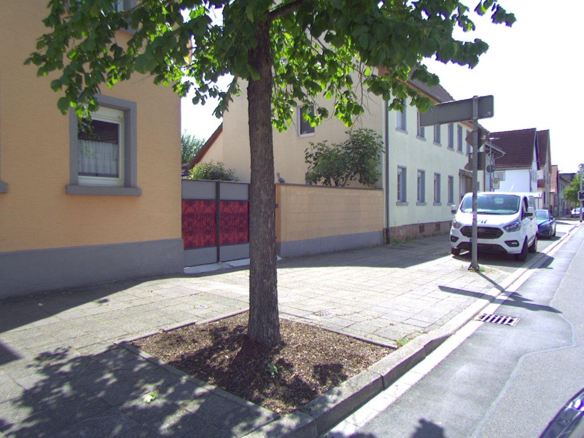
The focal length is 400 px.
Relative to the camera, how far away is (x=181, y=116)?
7955 millimetres

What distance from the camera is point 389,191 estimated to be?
16.0 m

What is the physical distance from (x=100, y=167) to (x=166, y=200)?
1.38 metres

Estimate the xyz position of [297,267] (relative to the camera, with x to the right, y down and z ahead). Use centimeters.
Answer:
(11, 104, 910)

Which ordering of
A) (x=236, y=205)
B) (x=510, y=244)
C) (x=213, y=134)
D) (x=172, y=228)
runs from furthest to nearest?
1. (x=213, y=134)
2. (x=510, y=244)
3. (x=236, y=205)
4. (x=172, y=228)

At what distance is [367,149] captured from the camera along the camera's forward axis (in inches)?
552

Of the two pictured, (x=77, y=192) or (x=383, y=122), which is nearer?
(x=77, y=192)

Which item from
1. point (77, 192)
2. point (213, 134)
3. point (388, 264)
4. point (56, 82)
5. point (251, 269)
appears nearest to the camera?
point (56, 82)

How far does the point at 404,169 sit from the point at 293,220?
8.51 m

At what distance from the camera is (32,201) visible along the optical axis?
5661 mm

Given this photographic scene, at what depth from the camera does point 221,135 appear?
74.4 feet

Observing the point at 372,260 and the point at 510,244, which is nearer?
the point at 372,260

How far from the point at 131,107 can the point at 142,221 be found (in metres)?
2.01

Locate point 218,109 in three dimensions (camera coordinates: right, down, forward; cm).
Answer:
(-99, -141, 526)

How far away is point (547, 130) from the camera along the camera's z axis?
62.1 meters

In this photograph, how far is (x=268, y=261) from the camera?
32.8 ft

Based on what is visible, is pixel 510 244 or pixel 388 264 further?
pixel 510 244

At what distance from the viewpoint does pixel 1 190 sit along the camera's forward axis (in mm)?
5241

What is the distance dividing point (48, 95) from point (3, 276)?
266 centimetres

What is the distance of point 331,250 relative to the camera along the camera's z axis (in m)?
12.7

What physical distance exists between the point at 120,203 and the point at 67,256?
1.27m

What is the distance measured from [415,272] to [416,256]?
2.98 meters

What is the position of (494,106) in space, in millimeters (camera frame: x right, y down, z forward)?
(4632, -2508, 9731)
